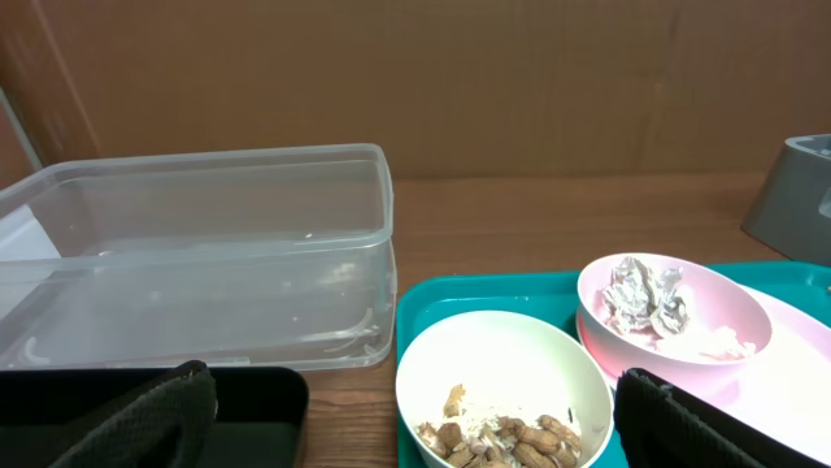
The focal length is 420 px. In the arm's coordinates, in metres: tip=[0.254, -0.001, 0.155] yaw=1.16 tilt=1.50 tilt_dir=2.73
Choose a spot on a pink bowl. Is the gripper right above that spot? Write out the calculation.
Pink bowl: pixel (669, 324)
Going straight down, the gripper lands: below the image
Offset right in the image ≈ 0.183 m
Offset up in the image ≈ 0.167 m
Image right, in the arm's axes = (cos(yaw), sin(yaw)) = (cos(1.16), sin(1.16)) = (0.399, 0.917)
Image up, in the arm's axes = (-sin(yaw), cos(yaw)) = (-0.917, 0.399)
Move = offset right × image right + offset up × image up = 0.183 × (0.399, 0.917) + 0.167 × (-0.917, 0.399) = (-0.080, 0.234) m
New position = tip + move = (0.254, -0.001) + (-0.080, 0.234) = (0.174, 0.233) m
Distance to move = √((-0.080)² + 0.234²) = 0.247 m
Lined up (within 0.02 m)? 0.247 ≥ 0.02, so no
